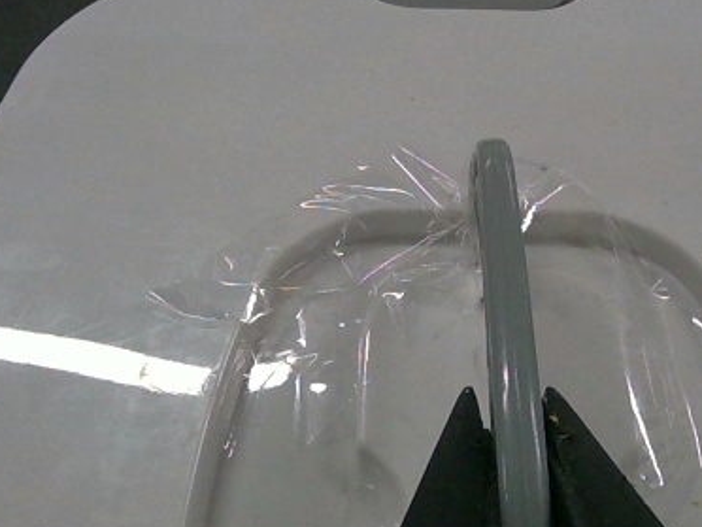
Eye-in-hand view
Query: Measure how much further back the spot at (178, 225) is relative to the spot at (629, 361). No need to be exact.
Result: 3 centimetres
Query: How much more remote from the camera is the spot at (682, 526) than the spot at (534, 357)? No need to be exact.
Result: 2 centimetres
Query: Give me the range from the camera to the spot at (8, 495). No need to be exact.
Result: 13 centimetres
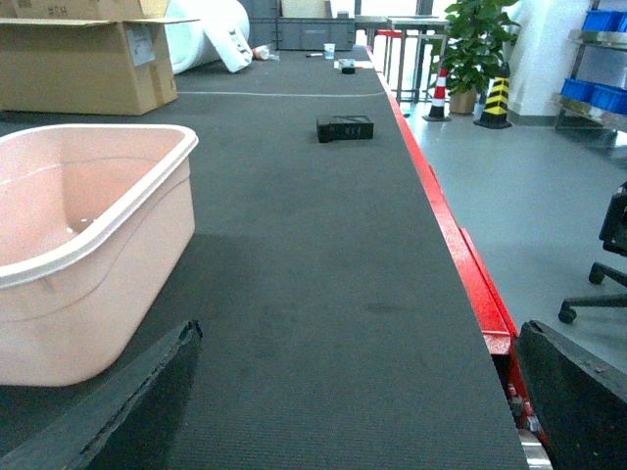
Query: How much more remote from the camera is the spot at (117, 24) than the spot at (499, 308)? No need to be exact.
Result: 60 centimetres
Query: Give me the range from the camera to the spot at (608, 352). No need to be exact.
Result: 136 centimetres
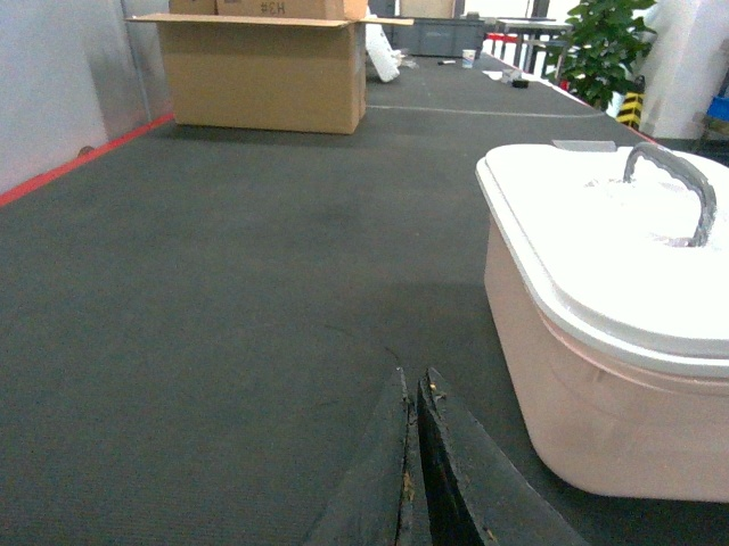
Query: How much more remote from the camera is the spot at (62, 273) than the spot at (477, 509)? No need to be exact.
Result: 49 centimetres
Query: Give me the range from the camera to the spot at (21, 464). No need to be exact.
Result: 33 centimetres
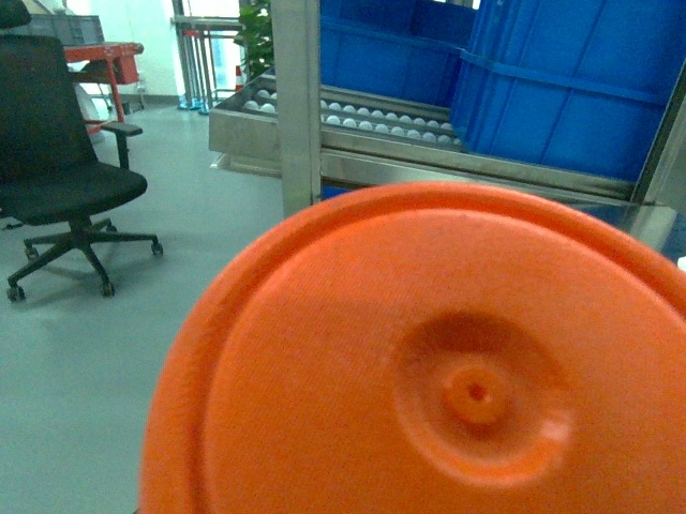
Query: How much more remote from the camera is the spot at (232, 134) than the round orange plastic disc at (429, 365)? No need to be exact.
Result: 66 centimetres
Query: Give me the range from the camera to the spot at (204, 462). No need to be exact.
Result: 7 centimetres
